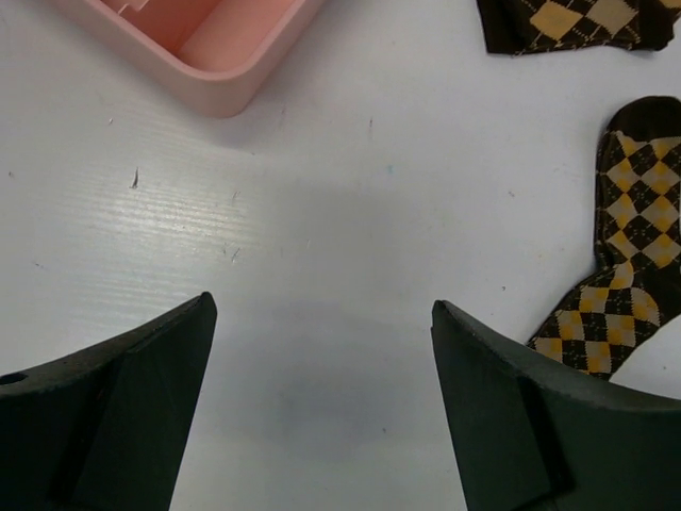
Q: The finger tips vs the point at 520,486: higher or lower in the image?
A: higher
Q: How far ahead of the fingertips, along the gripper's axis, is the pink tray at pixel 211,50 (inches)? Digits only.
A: 8.0
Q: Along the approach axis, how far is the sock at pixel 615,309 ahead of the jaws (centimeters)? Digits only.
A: 10.6
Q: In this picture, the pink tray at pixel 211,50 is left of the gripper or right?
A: left
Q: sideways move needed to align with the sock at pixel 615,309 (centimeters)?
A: right: 23.3
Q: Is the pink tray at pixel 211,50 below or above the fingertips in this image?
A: above
